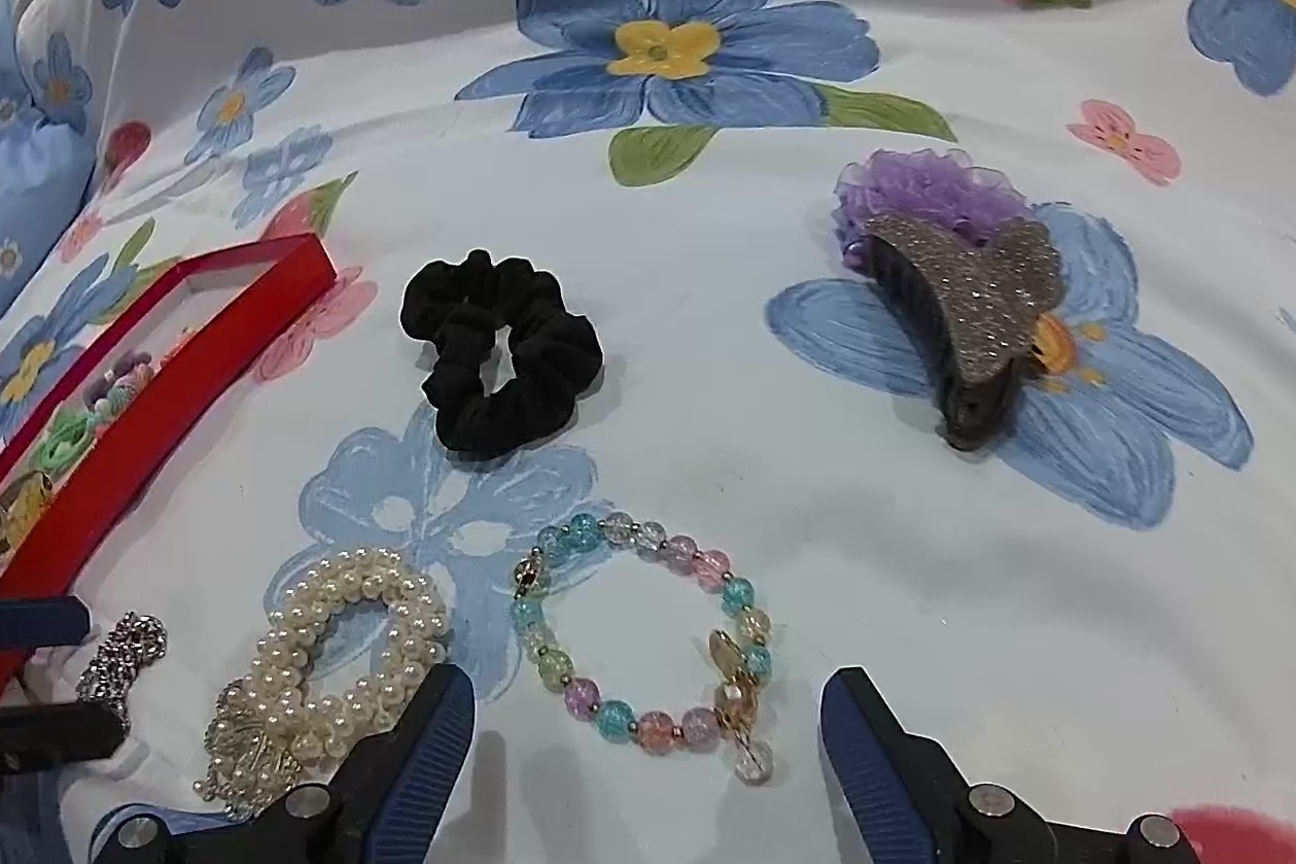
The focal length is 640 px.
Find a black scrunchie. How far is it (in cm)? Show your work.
Position in the image: (460, 306)
Opposite edges: (432, 369), (587, 319)
Apparent span = √((587 − 432)² + (369 − 319)²) = 163 px
True span ≈ 5.1 cm
Distance = focal length × true span ÷ apparent span = 640 × 5.1 ÷ 163 = 20.0 cm
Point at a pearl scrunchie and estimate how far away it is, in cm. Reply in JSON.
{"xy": [271, 729], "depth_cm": 13.6}
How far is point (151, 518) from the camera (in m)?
0.206
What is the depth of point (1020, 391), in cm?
16.7
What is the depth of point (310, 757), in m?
0.132
